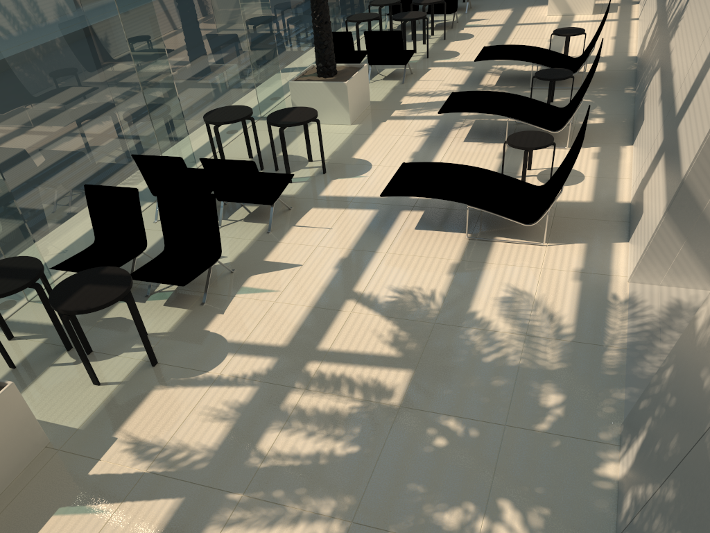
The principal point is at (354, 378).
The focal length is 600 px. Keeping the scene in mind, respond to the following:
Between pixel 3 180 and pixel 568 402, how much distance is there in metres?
5.24

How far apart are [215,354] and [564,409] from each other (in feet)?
9.95

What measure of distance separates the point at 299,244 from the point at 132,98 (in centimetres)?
291

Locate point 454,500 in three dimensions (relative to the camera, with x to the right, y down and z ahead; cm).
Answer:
(67, 81, 406)

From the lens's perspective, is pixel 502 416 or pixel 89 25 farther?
pixel 89 25

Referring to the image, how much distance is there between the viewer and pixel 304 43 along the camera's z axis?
1143 centimetres

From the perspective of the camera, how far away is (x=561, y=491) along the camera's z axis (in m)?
4.04

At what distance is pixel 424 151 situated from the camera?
8637mm

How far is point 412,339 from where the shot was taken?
5.42 m

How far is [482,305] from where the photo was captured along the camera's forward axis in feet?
18.7

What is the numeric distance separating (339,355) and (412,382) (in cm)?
74

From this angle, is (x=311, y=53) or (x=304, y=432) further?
(x=311, y=53)

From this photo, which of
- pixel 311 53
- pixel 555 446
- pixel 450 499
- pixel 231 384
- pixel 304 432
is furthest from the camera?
pixel 311 53

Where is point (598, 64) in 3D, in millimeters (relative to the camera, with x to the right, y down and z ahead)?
(4416, -5688, 10954)

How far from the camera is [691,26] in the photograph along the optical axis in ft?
22.6

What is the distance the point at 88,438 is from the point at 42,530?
87 centimetres

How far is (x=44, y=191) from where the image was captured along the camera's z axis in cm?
646

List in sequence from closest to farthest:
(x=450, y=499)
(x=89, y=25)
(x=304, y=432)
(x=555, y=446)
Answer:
(x=450, y=499), (x=555, y=446), (x=304, y=432), (x=89, y=25)

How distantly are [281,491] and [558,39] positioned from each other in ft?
40.4

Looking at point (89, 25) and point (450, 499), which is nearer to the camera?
point (450, 499)

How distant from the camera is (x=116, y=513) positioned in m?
4.24

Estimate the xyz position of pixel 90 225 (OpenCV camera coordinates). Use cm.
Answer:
(-313, -182, 714)

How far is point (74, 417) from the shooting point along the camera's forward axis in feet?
16.5
